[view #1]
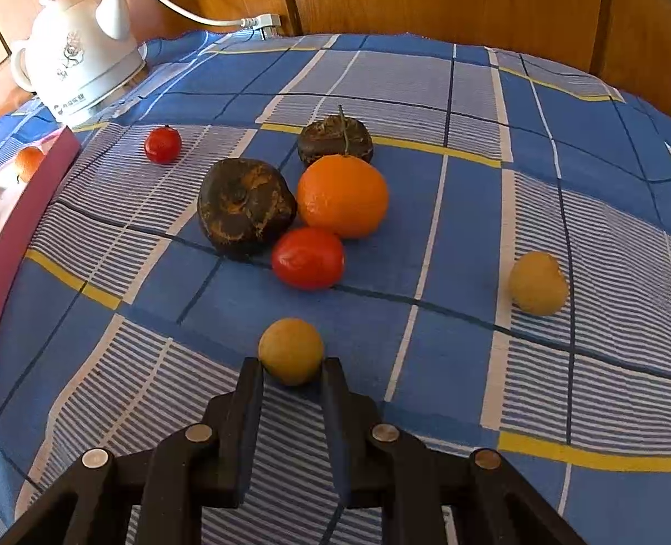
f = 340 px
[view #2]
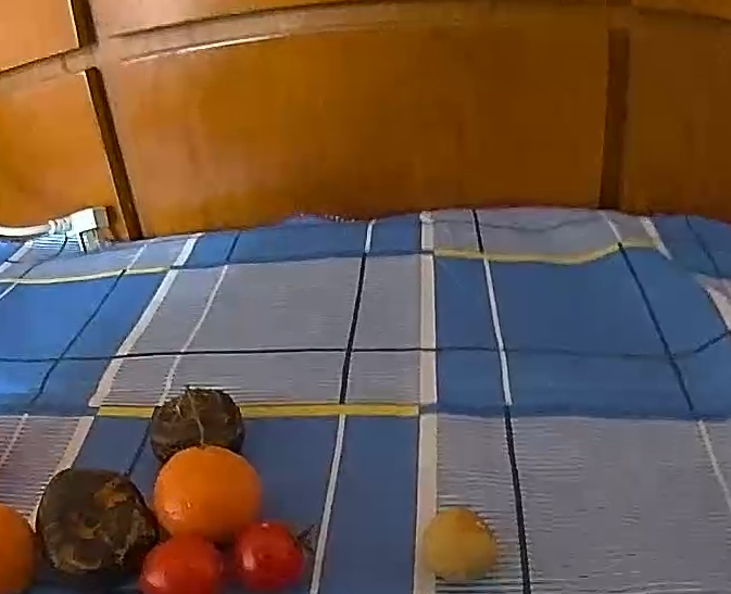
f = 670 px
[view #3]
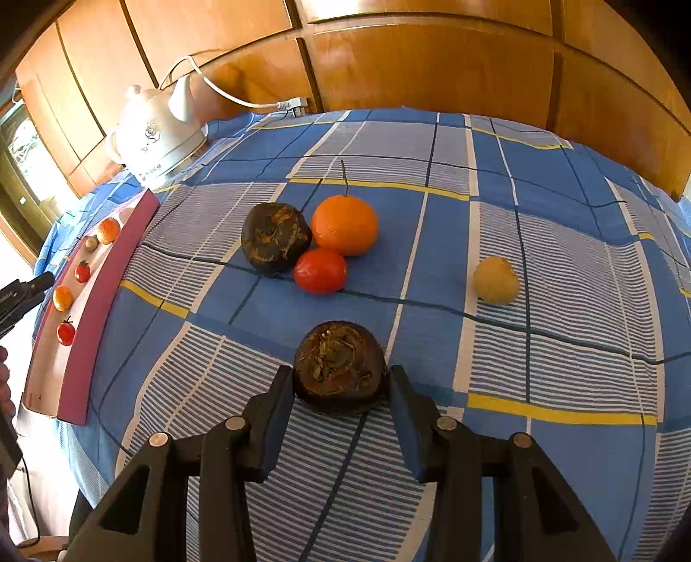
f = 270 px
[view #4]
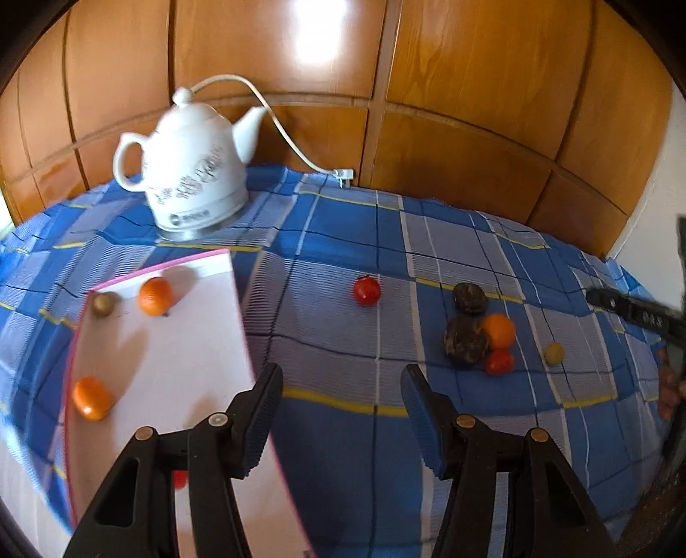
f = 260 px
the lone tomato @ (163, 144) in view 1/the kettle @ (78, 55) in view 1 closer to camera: the lone tomato
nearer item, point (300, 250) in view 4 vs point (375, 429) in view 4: point (375, 429) in view 4
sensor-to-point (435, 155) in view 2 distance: 508 millimeters
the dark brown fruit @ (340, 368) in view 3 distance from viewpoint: 110 millimeters
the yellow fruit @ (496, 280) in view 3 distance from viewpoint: 123 millimeters
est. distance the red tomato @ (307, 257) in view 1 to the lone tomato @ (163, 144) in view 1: 150 millimeters
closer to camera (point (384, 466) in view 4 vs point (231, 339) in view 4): point (384, 466) in view 4
